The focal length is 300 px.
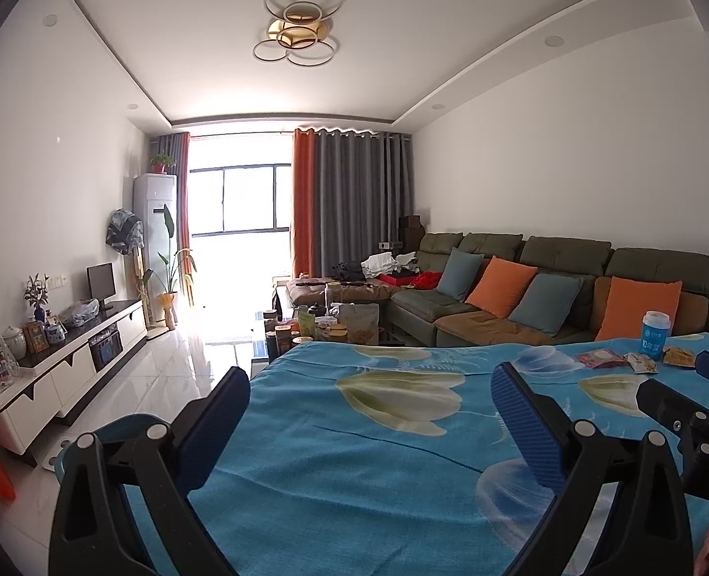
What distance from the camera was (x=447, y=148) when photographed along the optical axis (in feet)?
9.799

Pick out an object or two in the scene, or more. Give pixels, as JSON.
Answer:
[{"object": "white TV cabinet", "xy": [77, 356]}]

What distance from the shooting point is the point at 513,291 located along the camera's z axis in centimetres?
165.7

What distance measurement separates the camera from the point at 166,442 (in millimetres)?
63

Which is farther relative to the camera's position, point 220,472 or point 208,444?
point 220,472

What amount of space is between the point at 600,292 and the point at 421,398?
55.84 inches

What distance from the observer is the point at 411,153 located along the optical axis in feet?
12.469

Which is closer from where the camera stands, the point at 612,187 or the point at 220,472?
the point at 220,472

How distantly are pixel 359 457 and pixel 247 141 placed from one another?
408.1cm

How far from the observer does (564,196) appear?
5.253ft

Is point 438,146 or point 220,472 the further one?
point 438,146

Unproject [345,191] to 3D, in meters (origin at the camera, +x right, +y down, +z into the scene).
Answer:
(-0.125, -1.227, 3.676)

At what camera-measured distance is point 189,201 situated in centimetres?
322.2

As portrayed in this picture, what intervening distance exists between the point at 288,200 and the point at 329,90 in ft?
5.264

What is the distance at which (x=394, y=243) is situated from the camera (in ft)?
11.967

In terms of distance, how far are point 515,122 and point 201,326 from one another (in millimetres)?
3638

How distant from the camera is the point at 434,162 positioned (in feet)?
10.741

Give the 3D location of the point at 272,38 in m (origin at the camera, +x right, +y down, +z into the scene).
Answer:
(-0.550, -1.583, 1.354)
